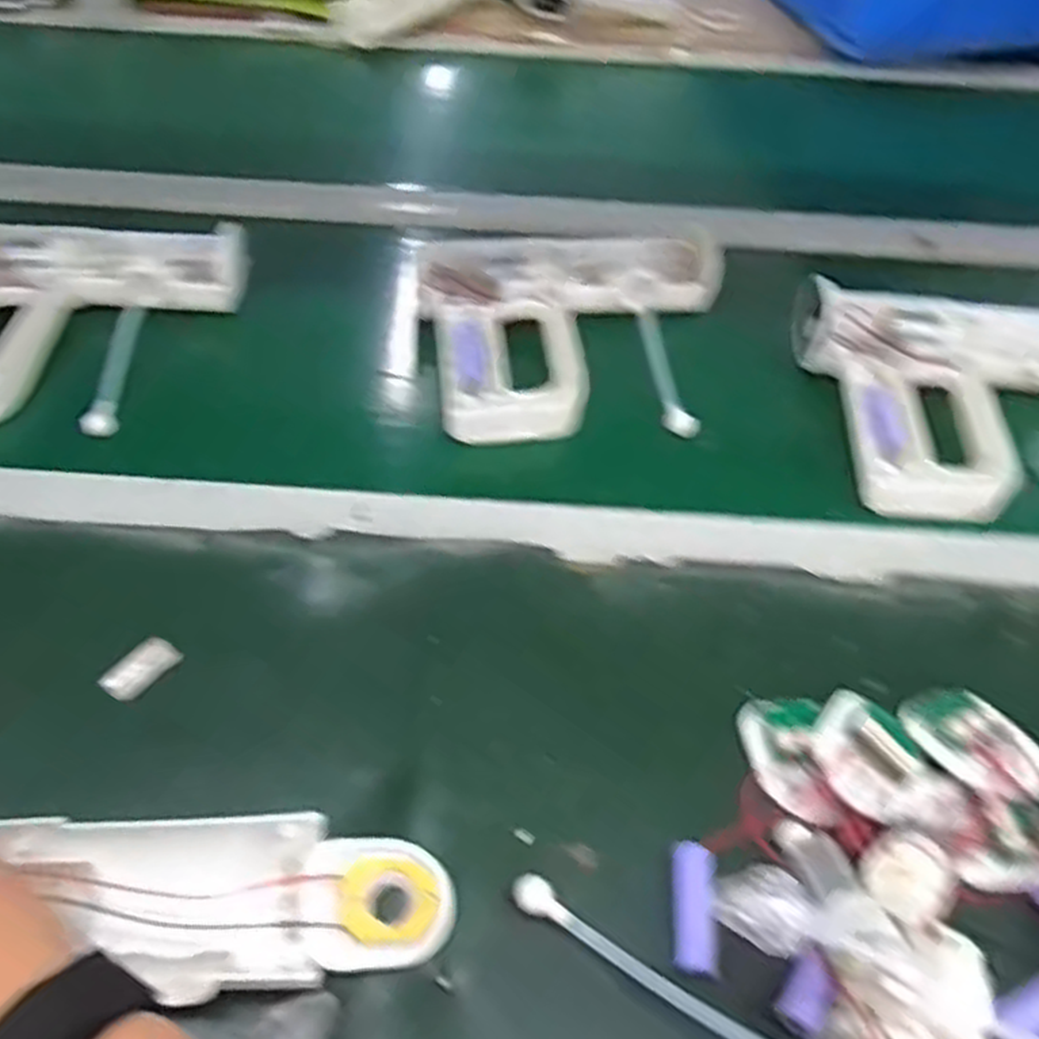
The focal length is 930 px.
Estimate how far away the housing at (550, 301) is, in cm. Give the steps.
Edge pixels: (416, 290), (720, 290)
Physical size ≈ 20.2 cm
Size in pixels = 720 - 416 = 304 px
Distance from the camera = focal length * physical size / size in pixels = 930 * 20.2 / 304 = 61.8 cm
